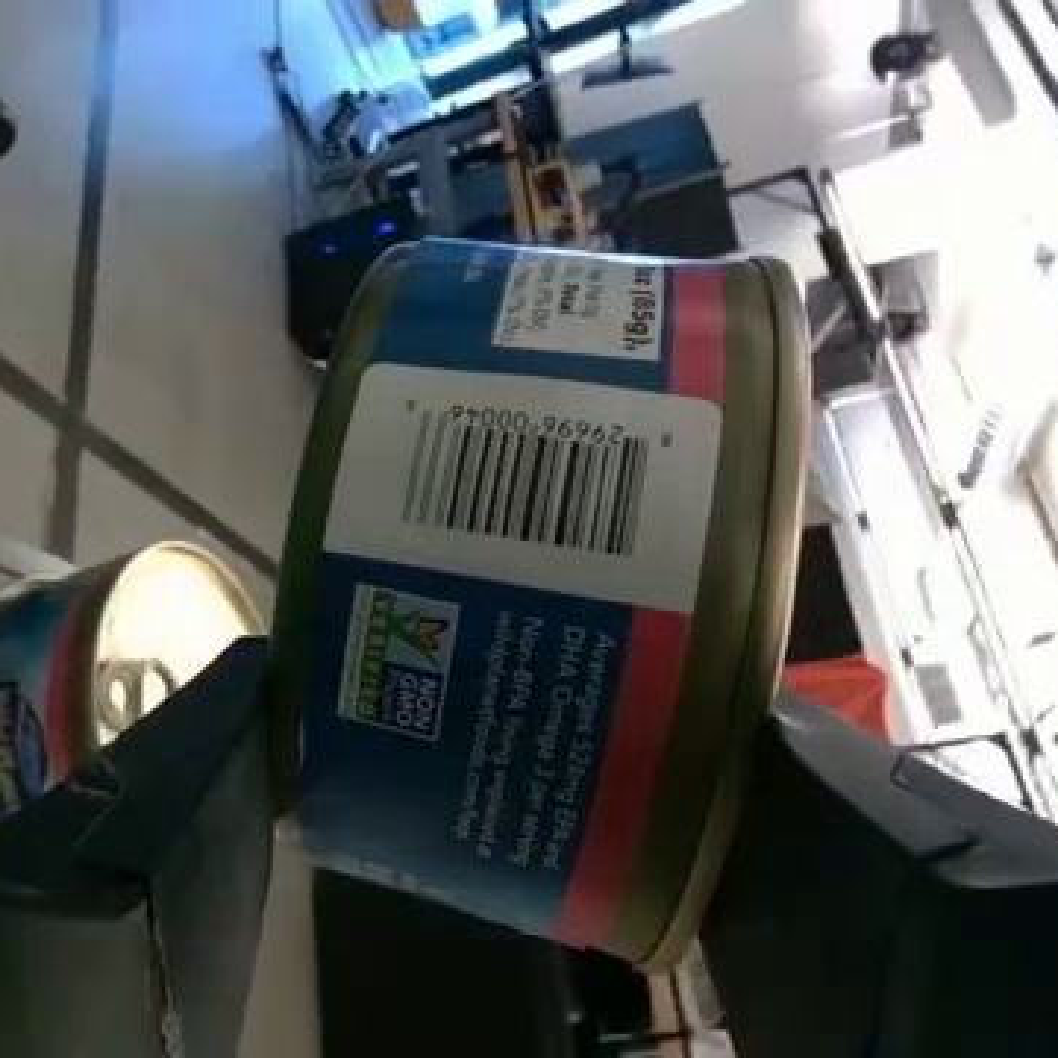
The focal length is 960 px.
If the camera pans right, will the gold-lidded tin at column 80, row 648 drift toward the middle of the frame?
no
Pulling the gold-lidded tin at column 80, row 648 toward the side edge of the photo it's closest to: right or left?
left
